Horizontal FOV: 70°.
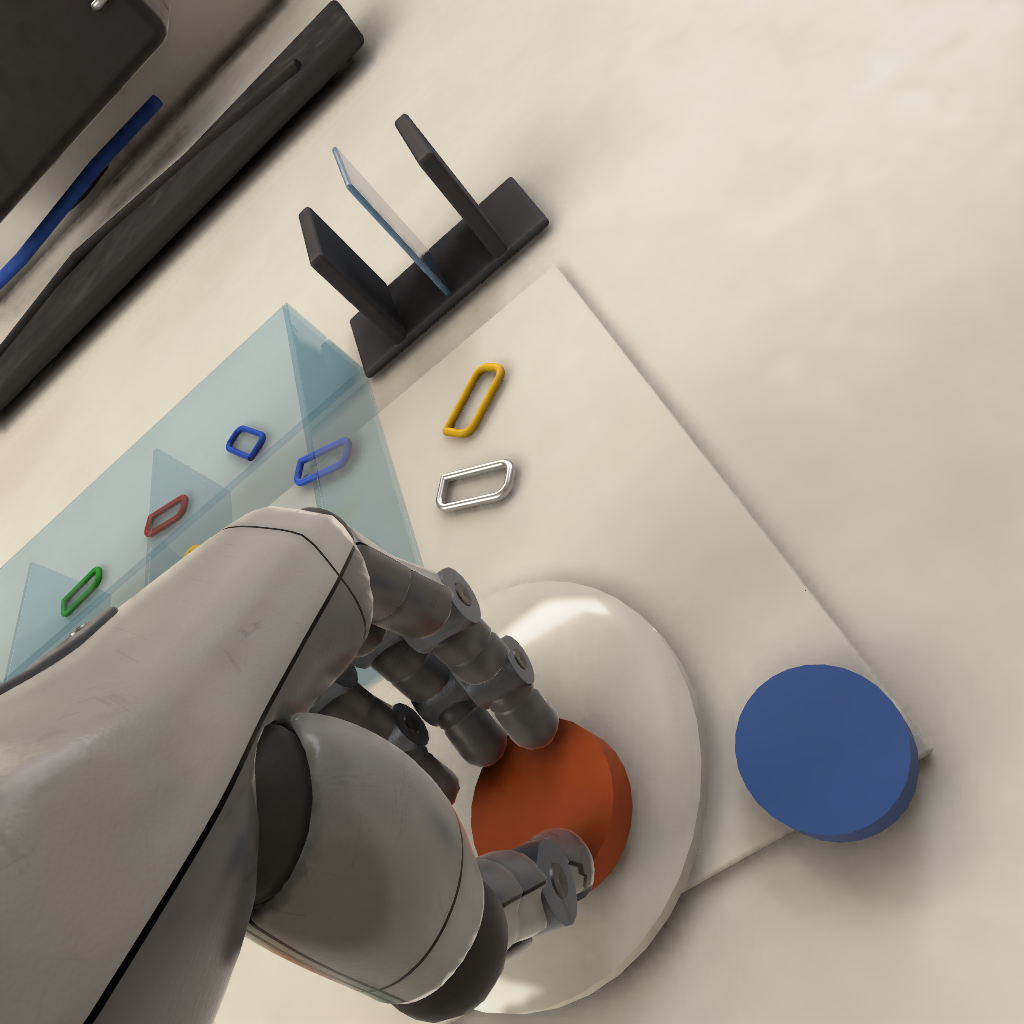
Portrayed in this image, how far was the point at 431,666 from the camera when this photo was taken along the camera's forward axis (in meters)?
0.195

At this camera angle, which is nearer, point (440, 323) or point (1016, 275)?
point (1016, 275)

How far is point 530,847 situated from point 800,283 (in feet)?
0.662

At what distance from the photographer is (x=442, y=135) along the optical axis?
1.582 feet

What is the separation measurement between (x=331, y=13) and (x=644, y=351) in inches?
24.16

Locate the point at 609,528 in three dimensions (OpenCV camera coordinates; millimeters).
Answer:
(32, 5, 244)

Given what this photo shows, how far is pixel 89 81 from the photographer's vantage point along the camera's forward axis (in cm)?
75.4

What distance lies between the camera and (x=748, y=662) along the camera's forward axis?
0.196 metres

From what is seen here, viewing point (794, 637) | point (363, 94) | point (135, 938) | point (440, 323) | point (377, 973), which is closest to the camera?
point (135, 938)

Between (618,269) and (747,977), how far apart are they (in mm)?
254

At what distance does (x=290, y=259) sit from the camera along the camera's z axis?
1.746 feet

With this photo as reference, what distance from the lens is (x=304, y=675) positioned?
0.347ft

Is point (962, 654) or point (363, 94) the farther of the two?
point (363, 94)

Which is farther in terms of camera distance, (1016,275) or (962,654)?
(1016,275)

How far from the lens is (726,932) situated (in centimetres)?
17.2

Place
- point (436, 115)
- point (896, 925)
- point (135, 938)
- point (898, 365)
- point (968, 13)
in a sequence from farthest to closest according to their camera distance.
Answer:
point (436, 115) → point (968, 13) → point (898, 365) → point (896, 925) → point (135, 938)

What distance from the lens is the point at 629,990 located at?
0.177m

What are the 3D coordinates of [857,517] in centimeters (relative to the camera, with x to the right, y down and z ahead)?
(9.4, 0.2, 20.1)

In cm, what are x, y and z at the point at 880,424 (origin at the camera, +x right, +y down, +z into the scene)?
(10.5, -2.5, 21.0)

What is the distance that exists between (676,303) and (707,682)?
15.0cm

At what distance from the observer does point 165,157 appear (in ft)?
3.135

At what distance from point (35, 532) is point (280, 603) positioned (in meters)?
0.565

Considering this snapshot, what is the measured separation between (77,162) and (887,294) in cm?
117.8
